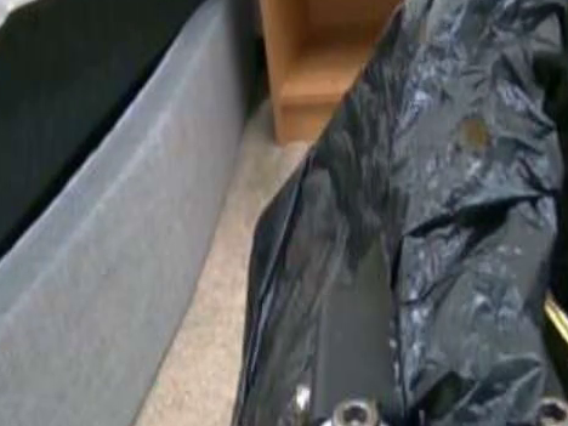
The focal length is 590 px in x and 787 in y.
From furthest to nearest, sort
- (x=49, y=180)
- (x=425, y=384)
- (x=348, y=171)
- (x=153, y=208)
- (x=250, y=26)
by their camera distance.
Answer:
(x=250, y=26) → (x=153, y=208) → (x=49, y=180) → (x=348, y=171) → (x=425, y=384)

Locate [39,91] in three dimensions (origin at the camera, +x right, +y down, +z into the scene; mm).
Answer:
(-218, -80, 578)

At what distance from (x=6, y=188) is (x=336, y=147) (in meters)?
0.451

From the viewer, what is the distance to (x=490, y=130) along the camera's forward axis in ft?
0.368

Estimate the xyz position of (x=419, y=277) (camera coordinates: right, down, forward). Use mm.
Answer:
(23, 8, 100)

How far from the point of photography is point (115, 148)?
66.7cm

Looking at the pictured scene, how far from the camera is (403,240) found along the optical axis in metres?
0.105

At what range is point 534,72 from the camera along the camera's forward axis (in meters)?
0.122

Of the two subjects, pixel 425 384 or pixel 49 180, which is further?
pixel 49 180

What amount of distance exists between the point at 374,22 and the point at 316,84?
255mm

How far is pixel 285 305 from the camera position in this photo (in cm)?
14.1

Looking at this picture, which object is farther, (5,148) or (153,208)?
(153,208)

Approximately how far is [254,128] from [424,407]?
1041mm

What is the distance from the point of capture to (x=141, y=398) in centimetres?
65.0

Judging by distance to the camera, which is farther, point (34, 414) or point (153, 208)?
point (153, 208)

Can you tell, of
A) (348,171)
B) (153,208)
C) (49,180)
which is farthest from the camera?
(153,208)

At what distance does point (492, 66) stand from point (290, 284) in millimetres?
59

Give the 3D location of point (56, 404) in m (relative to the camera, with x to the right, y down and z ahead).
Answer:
(-0.191, 0.123, 0.522)

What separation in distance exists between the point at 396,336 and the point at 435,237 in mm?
15

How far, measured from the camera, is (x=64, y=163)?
613mm

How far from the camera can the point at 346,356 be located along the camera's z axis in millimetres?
98

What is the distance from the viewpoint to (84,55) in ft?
2.124
